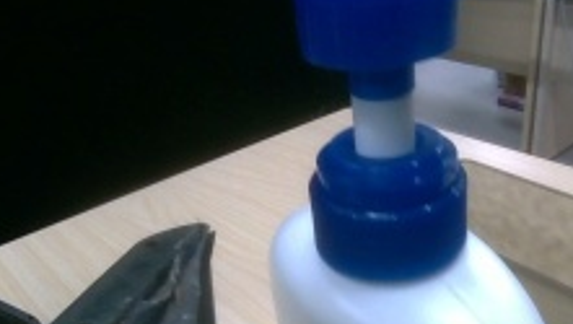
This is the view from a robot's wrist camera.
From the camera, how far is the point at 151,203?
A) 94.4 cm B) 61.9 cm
B)
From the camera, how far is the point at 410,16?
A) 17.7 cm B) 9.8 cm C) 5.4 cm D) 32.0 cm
B)
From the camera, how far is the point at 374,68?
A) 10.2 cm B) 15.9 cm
A)
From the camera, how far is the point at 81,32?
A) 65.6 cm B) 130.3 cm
B)
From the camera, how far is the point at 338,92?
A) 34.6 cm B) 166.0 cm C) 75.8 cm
B)
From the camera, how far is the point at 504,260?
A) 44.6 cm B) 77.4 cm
A)
